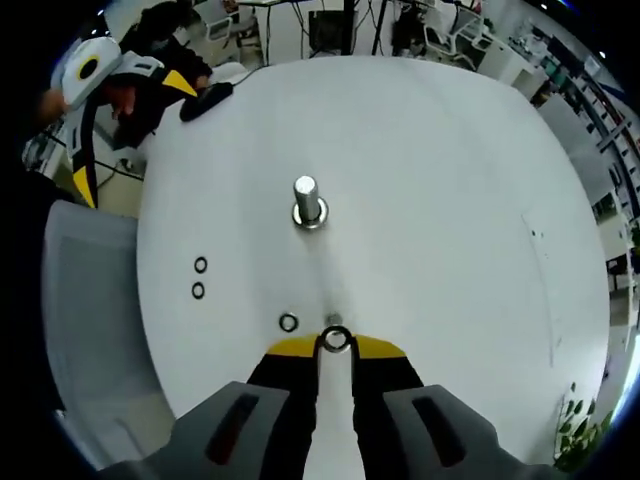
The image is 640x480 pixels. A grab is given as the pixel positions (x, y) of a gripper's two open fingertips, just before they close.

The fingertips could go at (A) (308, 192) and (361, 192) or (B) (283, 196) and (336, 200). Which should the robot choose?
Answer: B

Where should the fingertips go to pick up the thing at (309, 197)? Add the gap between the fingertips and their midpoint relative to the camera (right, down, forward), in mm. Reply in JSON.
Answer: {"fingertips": [[286, 204], [331, 202]], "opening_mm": 40, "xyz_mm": [-17, -36, 184]}

